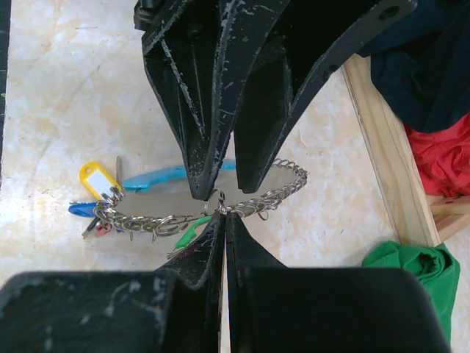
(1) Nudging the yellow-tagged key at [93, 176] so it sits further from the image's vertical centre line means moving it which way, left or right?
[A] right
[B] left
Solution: B
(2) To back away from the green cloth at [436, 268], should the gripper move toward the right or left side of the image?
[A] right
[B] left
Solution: B
